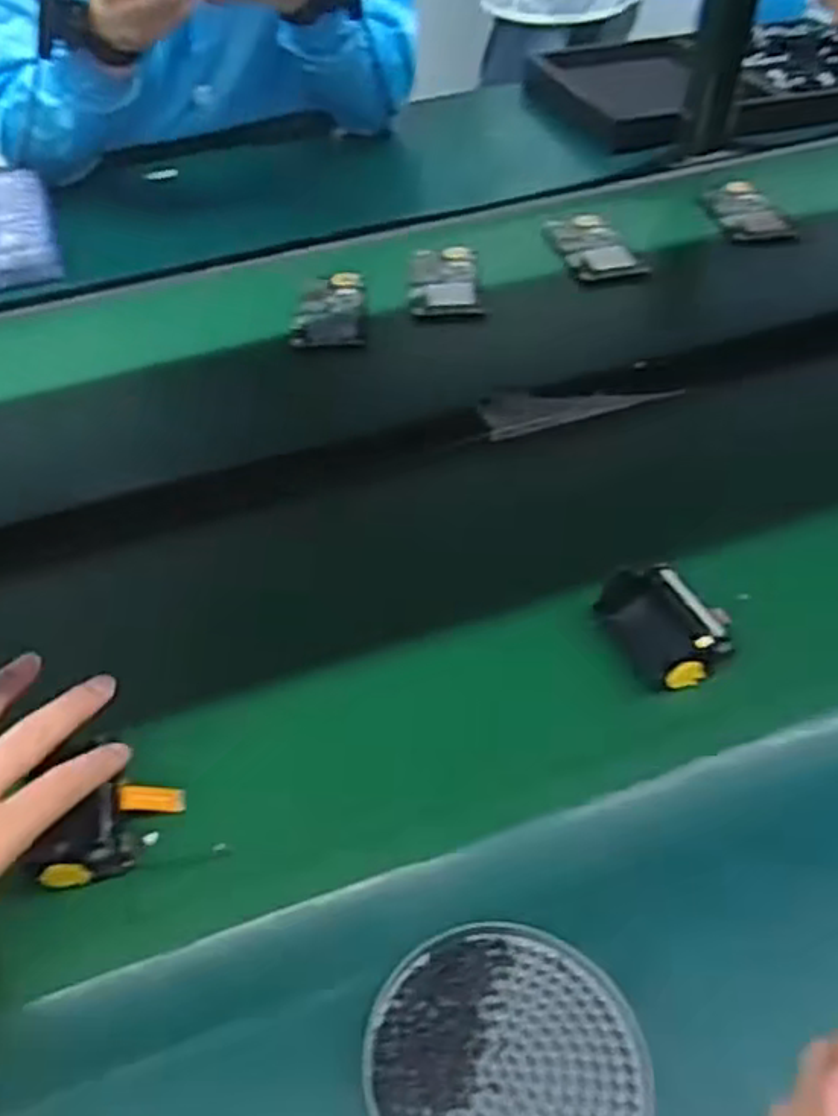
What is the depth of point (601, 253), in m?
0.93
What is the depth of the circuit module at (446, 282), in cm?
90.7
